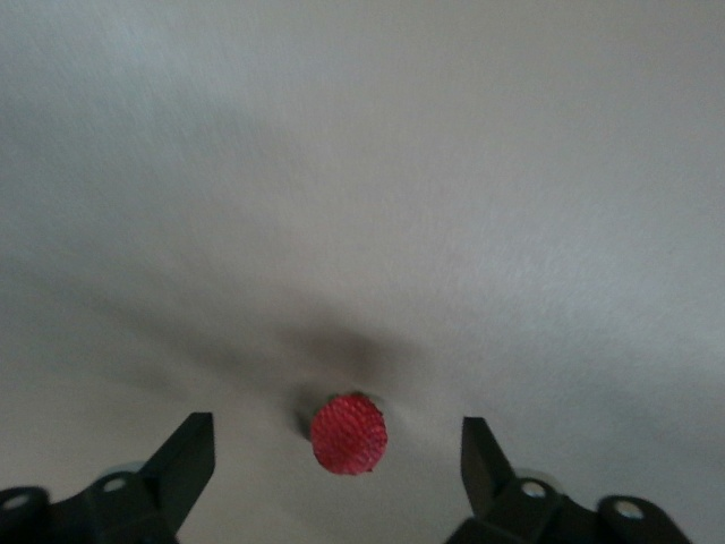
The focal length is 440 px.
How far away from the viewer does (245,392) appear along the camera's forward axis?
0.182 m

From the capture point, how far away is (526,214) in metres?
0.178

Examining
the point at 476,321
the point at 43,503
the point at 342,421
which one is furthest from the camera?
the point at 476,321

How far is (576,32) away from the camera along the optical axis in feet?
0.552

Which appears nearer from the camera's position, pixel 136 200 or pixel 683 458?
pixel 136 200

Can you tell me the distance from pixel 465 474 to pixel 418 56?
0.152 m

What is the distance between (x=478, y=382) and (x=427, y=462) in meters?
0.042

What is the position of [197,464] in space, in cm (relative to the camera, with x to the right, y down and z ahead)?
(-5.3, 5.9, 13.7)

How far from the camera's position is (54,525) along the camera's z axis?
99mm

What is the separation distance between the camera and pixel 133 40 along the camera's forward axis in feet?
0.528

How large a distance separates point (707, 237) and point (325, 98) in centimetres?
16.9

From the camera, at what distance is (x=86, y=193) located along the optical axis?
168 mm

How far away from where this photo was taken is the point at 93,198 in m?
0.168

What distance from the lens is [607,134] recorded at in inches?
6.88

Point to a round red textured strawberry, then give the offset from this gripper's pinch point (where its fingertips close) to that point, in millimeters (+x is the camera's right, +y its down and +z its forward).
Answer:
(349, 434), offset (4, -4, -2)

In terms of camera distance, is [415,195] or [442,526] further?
[442,526]

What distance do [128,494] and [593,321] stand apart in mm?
177

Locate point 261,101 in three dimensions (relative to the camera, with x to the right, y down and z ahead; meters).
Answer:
(-0.040, -0.067, 0.166)
